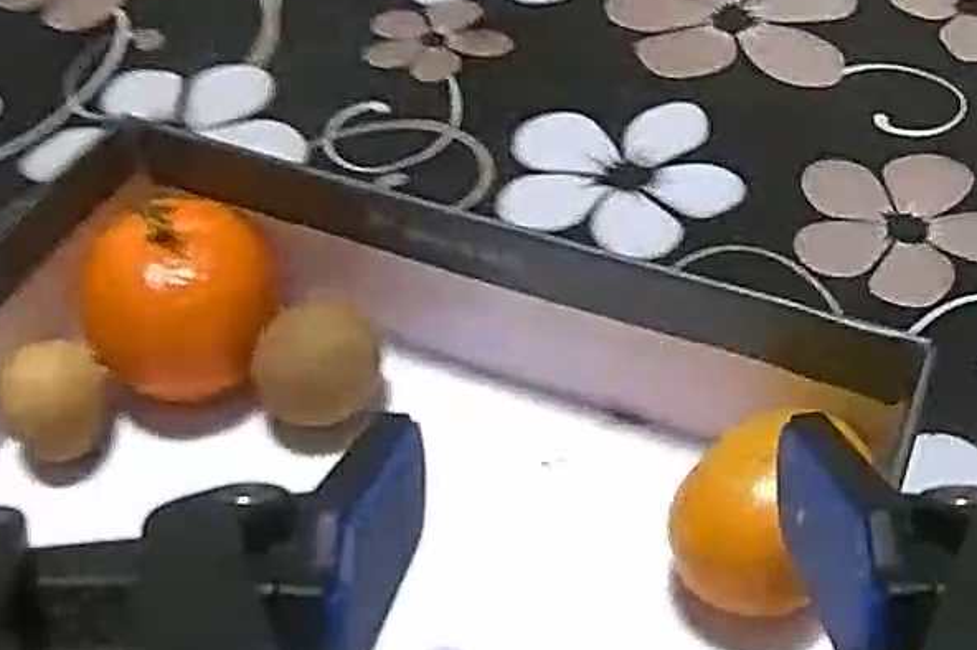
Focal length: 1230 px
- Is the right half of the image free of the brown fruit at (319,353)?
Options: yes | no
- yes
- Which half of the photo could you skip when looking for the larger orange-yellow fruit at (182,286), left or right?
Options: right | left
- right
